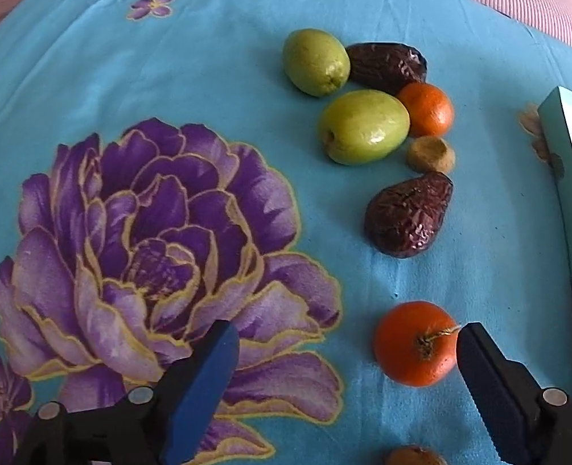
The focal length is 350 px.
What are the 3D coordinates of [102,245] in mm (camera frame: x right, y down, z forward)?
(-87, 6, 148)

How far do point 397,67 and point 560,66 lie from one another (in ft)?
0.815

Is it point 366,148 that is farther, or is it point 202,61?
point 202,61

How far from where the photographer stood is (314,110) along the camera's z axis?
19.3cm

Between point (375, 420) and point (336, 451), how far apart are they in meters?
0.021

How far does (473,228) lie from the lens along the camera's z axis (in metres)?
0.168

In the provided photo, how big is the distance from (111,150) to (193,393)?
14.2cm

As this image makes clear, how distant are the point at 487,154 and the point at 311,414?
184 millimetres

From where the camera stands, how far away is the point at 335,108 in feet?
0.532

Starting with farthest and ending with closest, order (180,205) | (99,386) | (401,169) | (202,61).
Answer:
(202,61) > (401,169) > (180,205) > (99,386)

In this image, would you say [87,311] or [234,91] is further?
[234,91]

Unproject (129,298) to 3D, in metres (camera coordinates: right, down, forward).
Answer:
(-0.069, 0.028, 0.141)

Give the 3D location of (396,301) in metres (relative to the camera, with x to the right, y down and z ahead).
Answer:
(0.050, 0.032, 0.151)

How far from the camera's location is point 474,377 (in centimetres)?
8.9

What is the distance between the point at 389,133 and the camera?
0.536 feet

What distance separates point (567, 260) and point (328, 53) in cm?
19.4

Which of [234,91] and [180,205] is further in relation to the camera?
[234,91]

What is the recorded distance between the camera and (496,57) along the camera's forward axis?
9.57 inches

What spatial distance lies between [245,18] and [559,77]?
0.309 metres

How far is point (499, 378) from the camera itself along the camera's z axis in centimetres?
7.4

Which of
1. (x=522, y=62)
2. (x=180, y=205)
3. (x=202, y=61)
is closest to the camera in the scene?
(x=180, y=205)

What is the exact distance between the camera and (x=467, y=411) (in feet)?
0.422

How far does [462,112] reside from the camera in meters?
0.206
